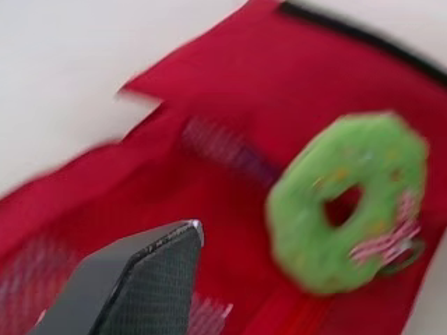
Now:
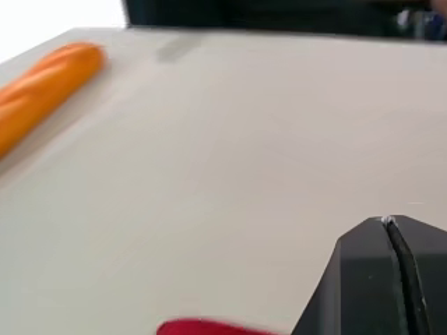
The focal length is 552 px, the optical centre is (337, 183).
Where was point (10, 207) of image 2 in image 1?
out of view
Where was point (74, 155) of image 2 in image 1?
out of view
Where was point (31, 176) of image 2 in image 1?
out of view
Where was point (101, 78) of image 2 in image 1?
out of view
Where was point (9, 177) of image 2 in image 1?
out of view
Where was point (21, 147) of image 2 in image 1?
out of view
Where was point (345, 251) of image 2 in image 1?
on the gripper
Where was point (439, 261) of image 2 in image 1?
on the gripper
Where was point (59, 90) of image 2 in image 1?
out of view
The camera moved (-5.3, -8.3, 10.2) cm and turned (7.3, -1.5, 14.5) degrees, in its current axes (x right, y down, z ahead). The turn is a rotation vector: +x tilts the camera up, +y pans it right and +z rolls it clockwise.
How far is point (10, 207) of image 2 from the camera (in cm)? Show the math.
Same point in image 1: out of view, so can't triangulate
Estimated depth: about 36.7 cm
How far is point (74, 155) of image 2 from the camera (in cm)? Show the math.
Same point in image 1: out of view, so can't triangulate
Estimated depth: about 42.5 cm
